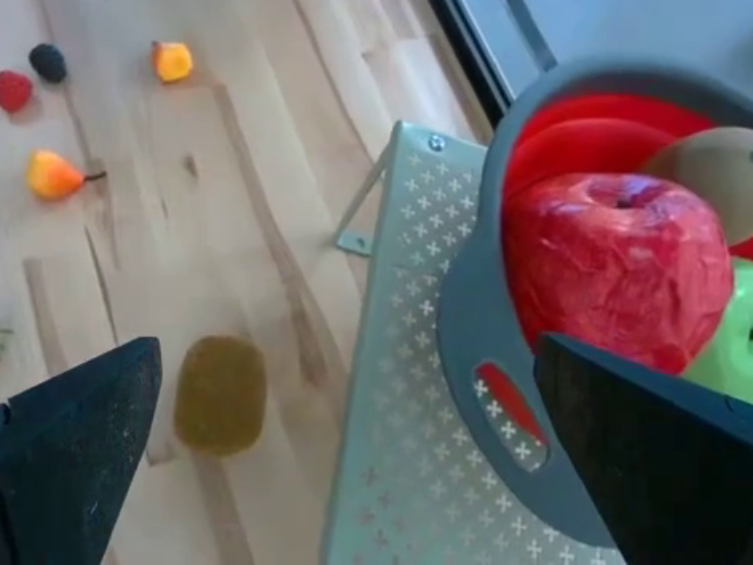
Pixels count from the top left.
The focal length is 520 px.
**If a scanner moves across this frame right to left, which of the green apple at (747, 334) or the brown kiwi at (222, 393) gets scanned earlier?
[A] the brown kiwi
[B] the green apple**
B

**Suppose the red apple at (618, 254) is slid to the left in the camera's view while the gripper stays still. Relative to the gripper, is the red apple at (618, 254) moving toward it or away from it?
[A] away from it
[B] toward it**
B

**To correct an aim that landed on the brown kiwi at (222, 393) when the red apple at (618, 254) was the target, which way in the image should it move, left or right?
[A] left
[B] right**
B

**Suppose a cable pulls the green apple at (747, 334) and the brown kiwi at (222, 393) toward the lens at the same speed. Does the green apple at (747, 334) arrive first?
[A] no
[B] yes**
B

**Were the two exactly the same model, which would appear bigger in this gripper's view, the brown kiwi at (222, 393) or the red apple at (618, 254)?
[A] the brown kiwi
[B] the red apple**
B

